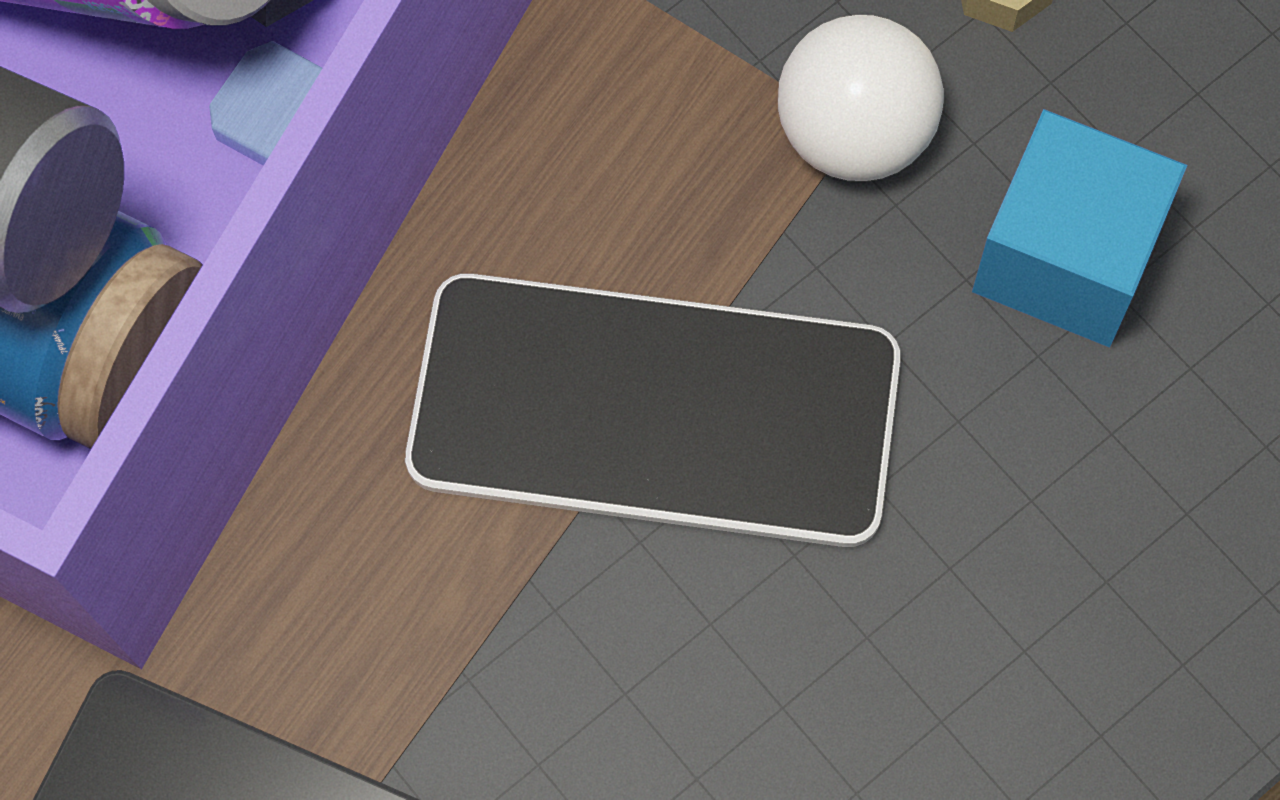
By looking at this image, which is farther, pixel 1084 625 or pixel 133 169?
pixel 133 169

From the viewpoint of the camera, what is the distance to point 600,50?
0.906 metres

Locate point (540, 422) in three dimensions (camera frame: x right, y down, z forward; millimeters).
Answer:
(-34, 8, 852)

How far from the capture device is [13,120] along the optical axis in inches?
28.77

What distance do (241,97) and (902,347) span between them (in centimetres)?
24.7

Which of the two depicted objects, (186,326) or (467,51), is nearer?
(186,326)

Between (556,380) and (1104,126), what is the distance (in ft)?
0.710

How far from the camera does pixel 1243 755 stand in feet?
2.693

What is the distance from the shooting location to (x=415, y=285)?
0.878 meters

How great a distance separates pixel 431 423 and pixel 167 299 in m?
0.100

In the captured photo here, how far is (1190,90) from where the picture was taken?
2.946ft

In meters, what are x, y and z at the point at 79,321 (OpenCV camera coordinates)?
(-0.177, -0.025, 0.796)

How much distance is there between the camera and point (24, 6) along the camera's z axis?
913 mm

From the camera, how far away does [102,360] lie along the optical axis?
31.21 inches

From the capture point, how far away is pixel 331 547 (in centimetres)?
84.8

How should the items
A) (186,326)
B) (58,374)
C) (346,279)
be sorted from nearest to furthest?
1. (186,326)
2. (58,374)
3. (346,279)

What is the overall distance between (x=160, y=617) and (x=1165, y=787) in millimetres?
333
